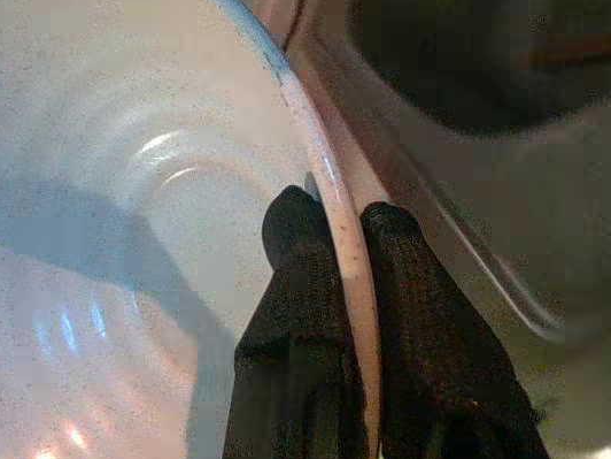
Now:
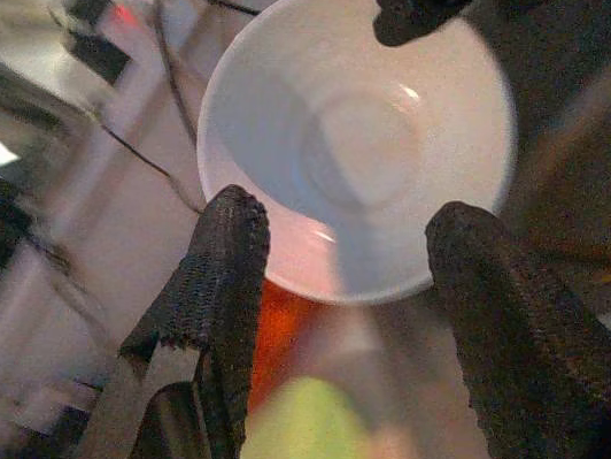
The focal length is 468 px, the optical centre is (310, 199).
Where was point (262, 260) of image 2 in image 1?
on the gripper
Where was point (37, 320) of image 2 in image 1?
hidden
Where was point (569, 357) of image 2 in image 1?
on the gripper
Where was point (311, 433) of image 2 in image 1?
hidden
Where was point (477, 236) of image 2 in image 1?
on the gripper
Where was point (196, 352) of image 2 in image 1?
on the gripper
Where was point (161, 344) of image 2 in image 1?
on the gripper
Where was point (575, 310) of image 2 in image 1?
on the gripper
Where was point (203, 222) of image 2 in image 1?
on the gripper
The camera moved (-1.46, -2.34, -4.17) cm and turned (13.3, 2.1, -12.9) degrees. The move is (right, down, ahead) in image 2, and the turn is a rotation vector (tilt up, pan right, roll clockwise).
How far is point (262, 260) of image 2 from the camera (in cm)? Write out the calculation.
Match in image 1: it moves with the camera, so can't triangulate
Depth by eye ≈ 9.4 cm
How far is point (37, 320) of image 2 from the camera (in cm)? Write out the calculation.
Match in image 1: hidden, so can't triangulate
Depth by eye ≈ 61.9 cm
